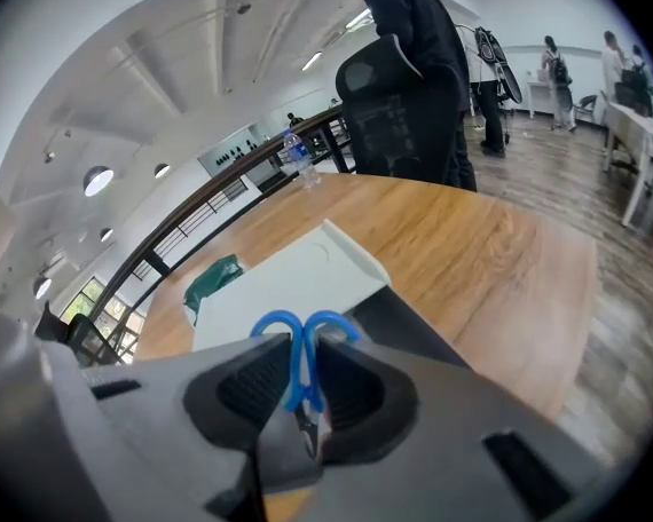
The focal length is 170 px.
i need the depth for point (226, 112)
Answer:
3.54 meters
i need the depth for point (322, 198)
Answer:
0.52 meters
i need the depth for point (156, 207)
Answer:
3.63 meters
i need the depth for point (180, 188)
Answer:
3.91 meters
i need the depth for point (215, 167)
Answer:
4.70 meters
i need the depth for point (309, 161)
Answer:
0.58 meters
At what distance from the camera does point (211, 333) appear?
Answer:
0.19 meters
